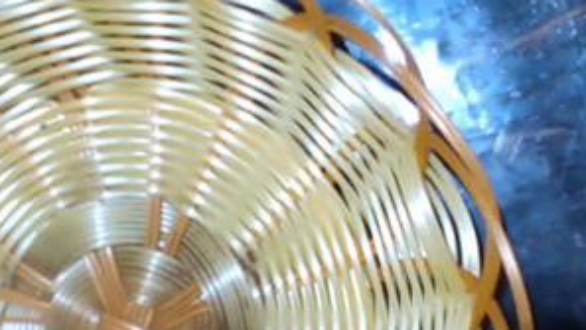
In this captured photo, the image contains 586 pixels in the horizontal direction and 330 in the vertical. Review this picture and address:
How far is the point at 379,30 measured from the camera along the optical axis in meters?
0.24

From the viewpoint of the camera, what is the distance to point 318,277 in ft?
0.77

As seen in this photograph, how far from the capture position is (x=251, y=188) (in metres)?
0.24

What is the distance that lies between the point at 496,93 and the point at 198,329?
10.3cm

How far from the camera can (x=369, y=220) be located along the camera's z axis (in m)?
0.23

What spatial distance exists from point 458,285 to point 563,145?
0.175ft

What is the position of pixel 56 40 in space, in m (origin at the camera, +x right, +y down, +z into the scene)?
(-0.064, -0.033, 0.245)

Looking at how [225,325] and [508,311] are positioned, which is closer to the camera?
[508,311]

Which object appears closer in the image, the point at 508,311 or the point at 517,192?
the point at 508,311

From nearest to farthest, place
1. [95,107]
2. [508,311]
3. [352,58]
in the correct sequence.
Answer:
1. [508,311]
2. [352,58]
3. [95,107]

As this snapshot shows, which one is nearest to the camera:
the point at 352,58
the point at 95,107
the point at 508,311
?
the point at 508,311

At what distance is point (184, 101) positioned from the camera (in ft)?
0.81

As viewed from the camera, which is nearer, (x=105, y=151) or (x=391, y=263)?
(x=391, y=263)

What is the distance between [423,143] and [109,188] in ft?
0.30

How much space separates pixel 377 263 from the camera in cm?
22.8

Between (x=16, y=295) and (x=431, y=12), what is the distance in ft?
0.46

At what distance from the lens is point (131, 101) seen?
0.819 ft

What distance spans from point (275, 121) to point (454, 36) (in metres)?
0.05

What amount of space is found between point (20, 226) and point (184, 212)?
1.91 inches

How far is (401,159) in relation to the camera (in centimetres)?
21.9

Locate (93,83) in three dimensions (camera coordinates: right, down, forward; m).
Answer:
(-0.055, -0.022, 0.251)

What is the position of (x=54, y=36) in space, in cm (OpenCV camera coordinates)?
(-6.4, -3.4, 24.5)

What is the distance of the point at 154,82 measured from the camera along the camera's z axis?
24.7 centimetres
